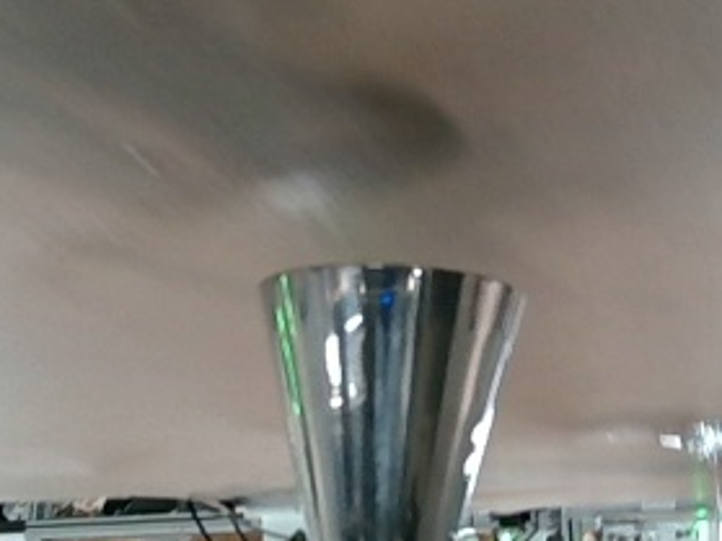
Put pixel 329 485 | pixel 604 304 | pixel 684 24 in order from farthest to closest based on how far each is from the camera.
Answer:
pixel 604 304
pixel 329 485
pixel 684 24

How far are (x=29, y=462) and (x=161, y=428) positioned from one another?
0.577 ft

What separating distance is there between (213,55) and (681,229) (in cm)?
10.9

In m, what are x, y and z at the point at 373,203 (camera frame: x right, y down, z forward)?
(0.003, -0.012, 0.179)

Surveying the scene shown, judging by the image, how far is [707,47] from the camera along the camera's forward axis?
0.122m

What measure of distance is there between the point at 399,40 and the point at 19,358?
224 millimetres

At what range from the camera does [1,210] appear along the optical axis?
0.589 feet

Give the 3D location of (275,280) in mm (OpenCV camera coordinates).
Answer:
(-12, 1, 144)

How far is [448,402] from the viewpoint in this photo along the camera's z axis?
139 millimetres

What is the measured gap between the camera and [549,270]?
0.734 feet

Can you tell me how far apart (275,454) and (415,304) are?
0.518m

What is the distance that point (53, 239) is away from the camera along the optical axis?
0.646ft

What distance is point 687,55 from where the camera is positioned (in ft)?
0.409

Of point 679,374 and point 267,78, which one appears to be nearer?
point 267,78

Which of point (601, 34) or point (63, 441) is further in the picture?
point (63, 441)

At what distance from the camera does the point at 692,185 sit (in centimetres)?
17.1

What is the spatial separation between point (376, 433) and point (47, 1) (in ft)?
0.224

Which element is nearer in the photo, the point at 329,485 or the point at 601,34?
the point at 601,34

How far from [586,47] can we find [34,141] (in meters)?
0.081

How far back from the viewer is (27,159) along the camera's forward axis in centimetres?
15.7

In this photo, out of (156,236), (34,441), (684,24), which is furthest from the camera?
(34,441)

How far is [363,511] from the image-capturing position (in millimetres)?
140

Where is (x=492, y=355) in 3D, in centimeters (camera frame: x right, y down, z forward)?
(1.9, 1.2, 14.3)
